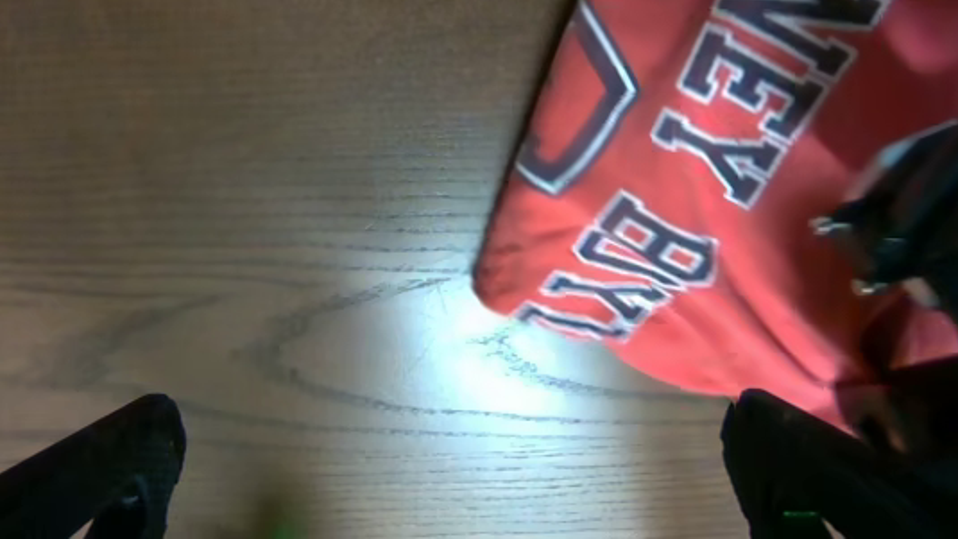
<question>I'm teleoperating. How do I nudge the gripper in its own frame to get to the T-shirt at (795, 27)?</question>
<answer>Right: 11.4 centimetres, up: 4.5 centimetres and forward: 13.1 centimetres</answer>
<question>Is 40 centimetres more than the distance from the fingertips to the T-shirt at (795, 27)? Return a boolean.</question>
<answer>True</answer>
